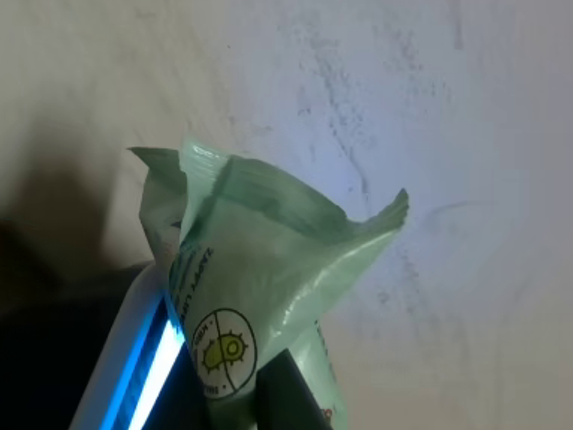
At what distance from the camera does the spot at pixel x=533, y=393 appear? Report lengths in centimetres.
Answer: Approximately 27.2 centimetres.
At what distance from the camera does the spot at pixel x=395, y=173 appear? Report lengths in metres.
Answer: The camera is 0.174 metres from the spot at pixel x=395, y=173.
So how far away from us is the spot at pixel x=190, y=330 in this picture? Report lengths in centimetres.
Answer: Depth: 7.9 centimetres.
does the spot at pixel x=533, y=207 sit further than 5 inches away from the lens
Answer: Yes.
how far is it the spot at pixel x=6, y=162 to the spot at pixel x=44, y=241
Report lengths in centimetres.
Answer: It's about 4.2 centimetres.
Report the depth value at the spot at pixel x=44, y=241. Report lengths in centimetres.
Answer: The camera is 19.3 centimetres from the spot at pixel x=44, y=241.
